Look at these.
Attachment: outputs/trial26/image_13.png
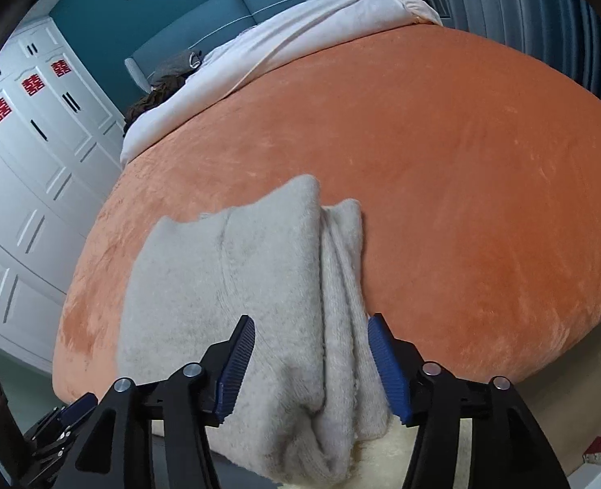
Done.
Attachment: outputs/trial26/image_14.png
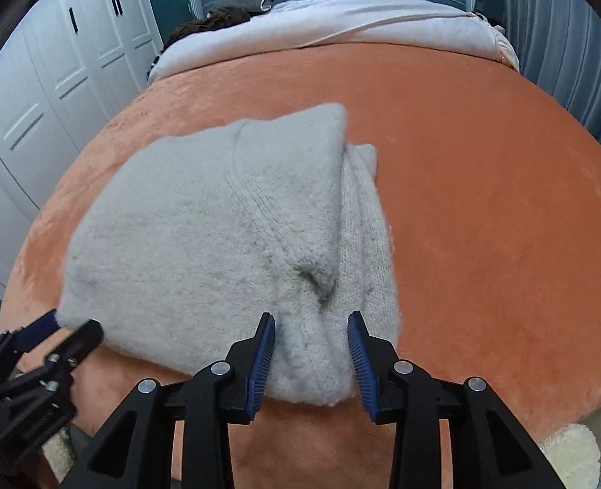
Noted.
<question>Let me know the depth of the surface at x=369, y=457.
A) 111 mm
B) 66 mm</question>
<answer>A</answer>
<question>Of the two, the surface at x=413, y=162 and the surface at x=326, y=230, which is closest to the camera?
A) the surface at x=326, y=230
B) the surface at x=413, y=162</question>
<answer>A</answer>
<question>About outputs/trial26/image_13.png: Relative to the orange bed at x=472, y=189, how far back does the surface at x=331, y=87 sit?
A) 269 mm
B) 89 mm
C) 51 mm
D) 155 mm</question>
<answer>A</answer>
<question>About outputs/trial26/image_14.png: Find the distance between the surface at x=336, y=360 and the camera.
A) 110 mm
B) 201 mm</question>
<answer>A</answer>
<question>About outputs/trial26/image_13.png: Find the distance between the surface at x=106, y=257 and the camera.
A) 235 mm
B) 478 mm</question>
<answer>B</answer>
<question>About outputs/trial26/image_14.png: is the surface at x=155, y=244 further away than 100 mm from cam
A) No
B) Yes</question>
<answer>B</answer>
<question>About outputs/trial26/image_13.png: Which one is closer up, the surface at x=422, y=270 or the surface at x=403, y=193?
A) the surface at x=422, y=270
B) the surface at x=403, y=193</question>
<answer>A</answer>
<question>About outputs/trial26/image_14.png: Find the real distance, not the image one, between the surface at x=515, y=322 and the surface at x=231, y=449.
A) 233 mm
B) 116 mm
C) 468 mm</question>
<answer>A</answer>
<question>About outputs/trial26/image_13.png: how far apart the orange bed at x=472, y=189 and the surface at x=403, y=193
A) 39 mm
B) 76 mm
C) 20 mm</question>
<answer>B</answer>
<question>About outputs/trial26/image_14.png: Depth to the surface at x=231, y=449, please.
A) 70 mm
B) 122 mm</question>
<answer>B</answer>
